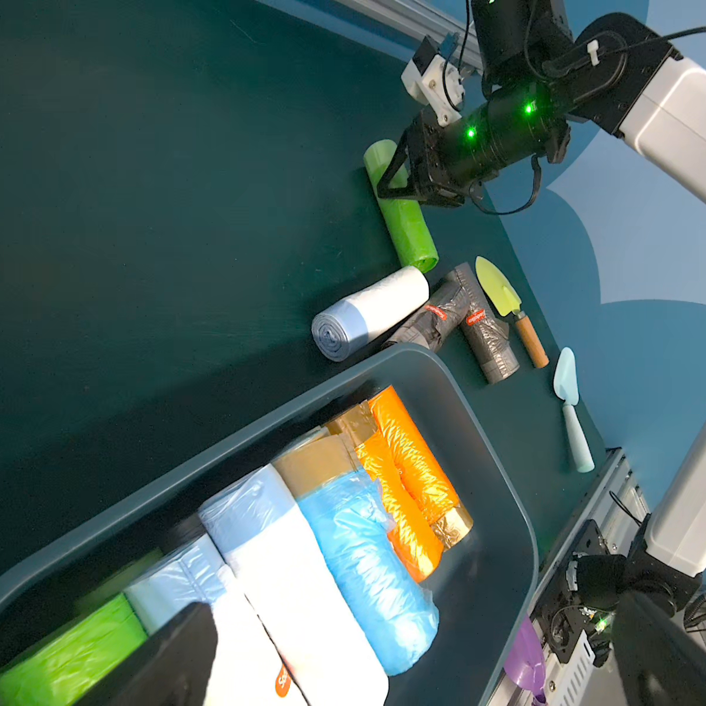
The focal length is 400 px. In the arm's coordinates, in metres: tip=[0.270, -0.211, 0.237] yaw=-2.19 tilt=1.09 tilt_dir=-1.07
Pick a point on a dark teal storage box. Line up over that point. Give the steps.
Dark teal storage box: at (483, 582)
Where the gripper would land: (184, 596)
Gap right in the image ≈ 0.257 m
Gap up in the image ≈ 0.009 m
Image right, in the arm's axes = (cos(yaw), sin(yaw)) = (cos(-2.19), sin(-2.19)) = (-0.580, -0.814)
Image up, in the arm's axes = (-sin(yaw), cos(yaw)) = (0.814, -0.580)
Move = gap right · image right + gap up · image up = 0.257 · (-0.580, -0.814) + 0.009 · (0.814, -0.580) = (-0.142, -0.214) m
Target = tip + move = (0.270, -0.211) + (-0.142, -0.214) = (0.128, -0.425) m
Distance to move = √((-0.142)² + (-0.214)²) = 0.257 m
Lined up to begin with (within 0.02 m)? 0.257 ≥ 0.02, so no
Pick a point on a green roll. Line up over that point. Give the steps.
Green roll: at (404, 219)
Where the gripper would land: (184, 596)
Gap right in the image ≈ 0.144 m
Gap up in the image ≈ 0.369 m
Image right, in the arm's axes = (cos(yaw), sin(yaw)) = (cos(-2.19), sin(-2.19)) = (-0.580, -0.814)
Image up, in the arm's axes = (-sin(yaw), cos(yaw)) = (0.814, -0.580)
Move = gap right · image right + gap up · image up = 0.144 · (-0.580, -0.814) + 0.369 · (0.814, -0.580) = (0.217, -0.331) m
Target = tip + move = (0.270, -0.211) + (0.217, -0.331) = (0.487, -0.542) m
Distance to move = √(0.217² + (-0.331)²) = 0.396 m
Lined up to begin with (within 0.02 m)? 0.396 ≥ 0.02, so no
